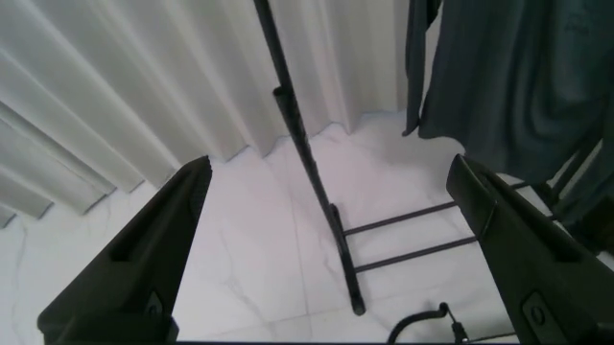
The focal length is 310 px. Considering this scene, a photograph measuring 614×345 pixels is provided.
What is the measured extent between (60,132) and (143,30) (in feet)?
1.900

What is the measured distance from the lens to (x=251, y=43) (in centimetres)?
112.0

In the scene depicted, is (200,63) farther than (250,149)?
No

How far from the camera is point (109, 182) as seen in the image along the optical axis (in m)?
1.503

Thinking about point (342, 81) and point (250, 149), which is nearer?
point (342, 81)

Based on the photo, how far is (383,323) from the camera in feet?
3.126

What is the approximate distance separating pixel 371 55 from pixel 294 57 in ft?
1.033

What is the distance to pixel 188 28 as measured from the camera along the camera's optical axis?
101.2 centimetres

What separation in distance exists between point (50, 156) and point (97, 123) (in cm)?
33.6

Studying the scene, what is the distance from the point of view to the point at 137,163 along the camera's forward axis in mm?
1392

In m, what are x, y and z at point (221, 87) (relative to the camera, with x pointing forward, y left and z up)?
(1.204, 0.326, 0.335)

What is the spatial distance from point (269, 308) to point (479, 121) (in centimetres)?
85.7

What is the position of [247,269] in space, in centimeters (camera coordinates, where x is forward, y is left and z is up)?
(116.7, 21.5, -35.8)

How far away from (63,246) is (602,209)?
2.056 m

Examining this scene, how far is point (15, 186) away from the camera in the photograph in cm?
140.1

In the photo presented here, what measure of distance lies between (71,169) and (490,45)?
5.302ft

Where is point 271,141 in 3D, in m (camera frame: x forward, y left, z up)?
(1.471, 0.158, 0.155)

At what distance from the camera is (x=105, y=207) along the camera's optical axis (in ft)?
4.953

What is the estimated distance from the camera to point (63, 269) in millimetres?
1361

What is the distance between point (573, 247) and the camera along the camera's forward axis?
12.3 cm

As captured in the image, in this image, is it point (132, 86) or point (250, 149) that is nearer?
point (132, 86)
